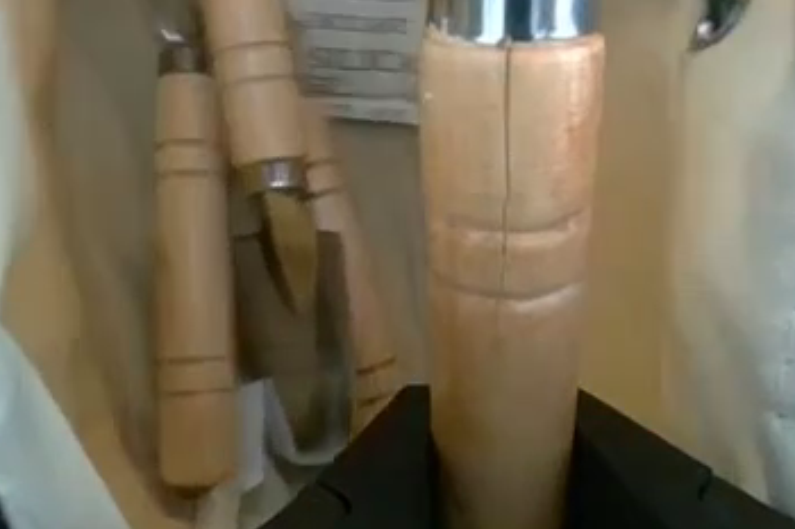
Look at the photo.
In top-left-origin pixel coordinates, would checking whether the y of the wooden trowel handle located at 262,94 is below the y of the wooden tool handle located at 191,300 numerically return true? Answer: yes
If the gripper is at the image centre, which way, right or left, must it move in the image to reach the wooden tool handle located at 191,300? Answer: left
